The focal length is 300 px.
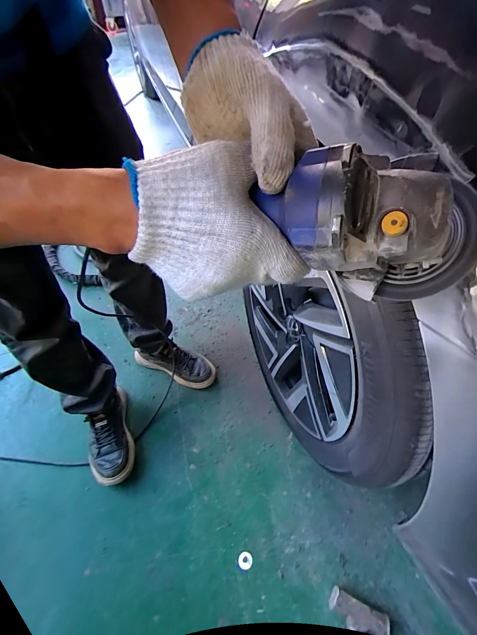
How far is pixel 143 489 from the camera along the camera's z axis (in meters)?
0.701

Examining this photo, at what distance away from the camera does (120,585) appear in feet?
1.953

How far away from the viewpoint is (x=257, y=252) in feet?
0.639

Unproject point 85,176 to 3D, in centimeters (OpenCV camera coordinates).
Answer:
(-9.6, -8.9, 19.0)

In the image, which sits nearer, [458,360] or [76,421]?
[458,360]

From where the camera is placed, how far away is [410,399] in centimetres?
36.1

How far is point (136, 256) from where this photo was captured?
0.691 feet

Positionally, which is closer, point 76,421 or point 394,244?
point 394,244

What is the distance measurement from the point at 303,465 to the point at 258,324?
1.244 feet

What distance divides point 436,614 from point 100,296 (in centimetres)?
120.8

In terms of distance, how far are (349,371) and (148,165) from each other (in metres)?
0.381

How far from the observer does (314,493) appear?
0.724m

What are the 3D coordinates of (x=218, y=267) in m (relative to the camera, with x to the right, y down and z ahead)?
(-0.013, -0.033, 0.201)

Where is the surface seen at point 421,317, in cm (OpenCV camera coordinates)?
(16.4, 0.0, 27.1)

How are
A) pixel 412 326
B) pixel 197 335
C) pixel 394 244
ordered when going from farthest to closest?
pixel 197 335 > pixel 412 326 > pixel 394 244

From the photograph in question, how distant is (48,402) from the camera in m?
0.812

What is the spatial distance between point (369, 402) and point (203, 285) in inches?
12.04

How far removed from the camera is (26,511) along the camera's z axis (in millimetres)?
668

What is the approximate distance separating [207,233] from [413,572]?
837mm

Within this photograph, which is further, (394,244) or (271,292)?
(271,292)

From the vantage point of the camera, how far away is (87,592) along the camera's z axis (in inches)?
22.97

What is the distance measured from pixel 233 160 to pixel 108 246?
4.06 inches

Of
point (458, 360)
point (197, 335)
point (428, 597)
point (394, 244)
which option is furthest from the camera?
point (197, 335)
